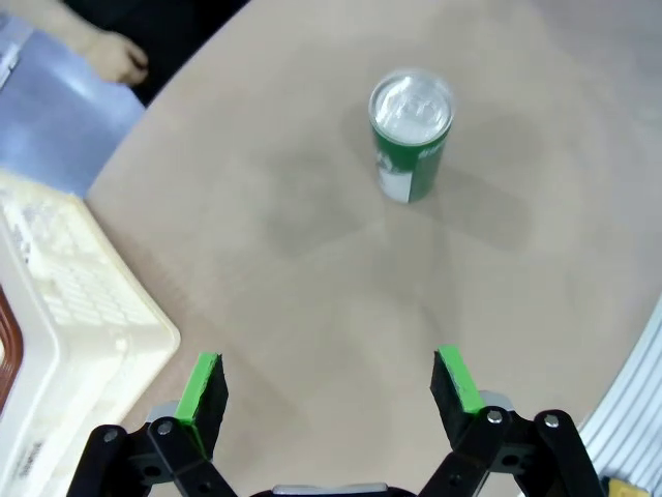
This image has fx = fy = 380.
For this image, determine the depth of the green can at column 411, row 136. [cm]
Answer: 21 centimeters
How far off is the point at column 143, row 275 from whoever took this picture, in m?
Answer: 0.38 meters
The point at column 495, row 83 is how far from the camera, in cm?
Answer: 34 centimeters
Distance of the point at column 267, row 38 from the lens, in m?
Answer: 0.39 meters
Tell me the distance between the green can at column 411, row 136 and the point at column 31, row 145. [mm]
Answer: 2266 millimeters
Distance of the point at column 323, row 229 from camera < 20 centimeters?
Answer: nope
